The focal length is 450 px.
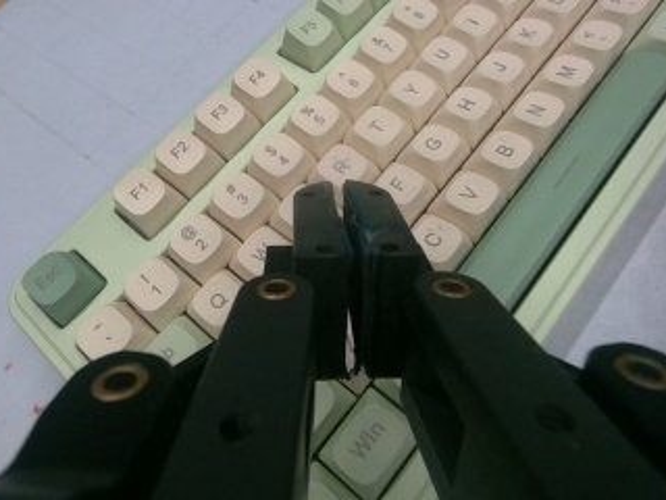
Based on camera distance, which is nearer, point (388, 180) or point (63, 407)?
point (63, 407)

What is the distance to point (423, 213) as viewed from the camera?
14.3cm

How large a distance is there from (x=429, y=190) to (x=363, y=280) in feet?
0.212

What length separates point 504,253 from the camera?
129 millimetres

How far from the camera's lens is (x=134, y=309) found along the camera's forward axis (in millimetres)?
136

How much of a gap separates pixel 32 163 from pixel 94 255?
0.336 feet

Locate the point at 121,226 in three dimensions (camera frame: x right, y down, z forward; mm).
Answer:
(-72, -8, 150)

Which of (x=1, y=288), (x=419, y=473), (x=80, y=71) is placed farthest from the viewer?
(x=80, y=71)

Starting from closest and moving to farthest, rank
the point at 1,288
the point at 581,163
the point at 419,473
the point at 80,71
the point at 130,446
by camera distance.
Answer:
1. the point at 130,446
2. the point at 419,473
3. the point at 581,163
4. the point at 1,288
5. the point at 80,71

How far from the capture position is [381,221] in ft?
0.306

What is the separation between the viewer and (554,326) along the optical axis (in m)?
0.127

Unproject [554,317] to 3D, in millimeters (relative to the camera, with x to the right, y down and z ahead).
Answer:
(62, 19, 127)

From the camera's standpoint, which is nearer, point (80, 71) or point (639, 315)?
point (639, 315)

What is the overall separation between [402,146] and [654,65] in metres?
0.085

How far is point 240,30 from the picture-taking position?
0.755 ft

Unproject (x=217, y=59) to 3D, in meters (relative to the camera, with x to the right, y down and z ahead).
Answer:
(-0.058, -0.096, 0.223)

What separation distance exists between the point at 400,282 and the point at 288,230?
62 millimetres

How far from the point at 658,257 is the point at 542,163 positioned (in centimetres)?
5.0

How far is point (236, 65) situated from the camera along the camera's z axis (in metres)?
0.219

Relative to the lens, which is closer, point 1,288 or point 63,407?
point 63,407

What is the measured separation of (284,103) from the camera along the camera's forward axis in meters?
0.163

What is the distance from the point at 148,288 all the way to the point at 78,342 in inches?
0.98

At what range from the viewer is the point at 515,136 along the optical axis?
0.142 m
